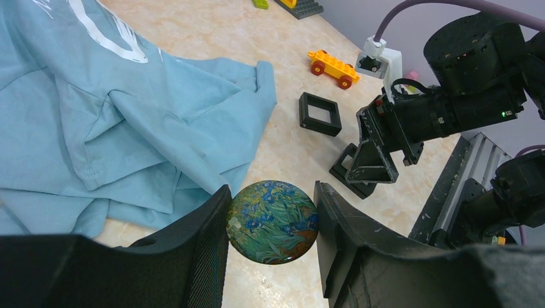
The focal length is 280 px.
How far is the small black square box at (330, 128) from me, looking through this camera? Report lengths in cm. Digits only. 47.0
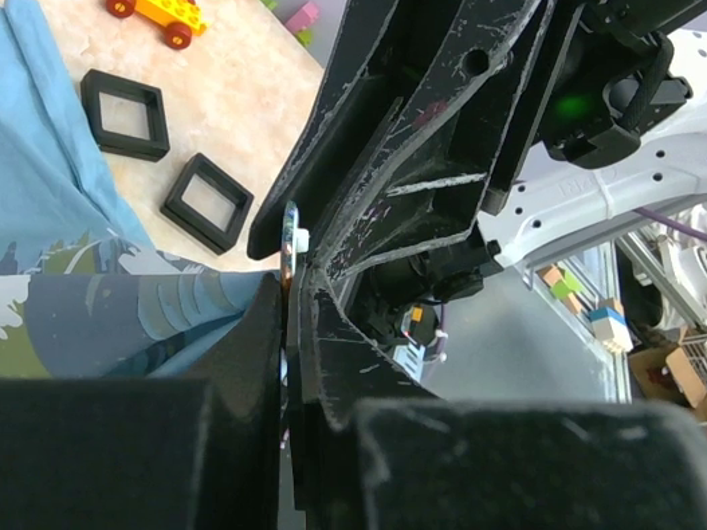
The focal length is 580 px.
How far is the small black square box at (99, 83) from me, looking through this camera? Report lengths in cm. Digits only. 50.7
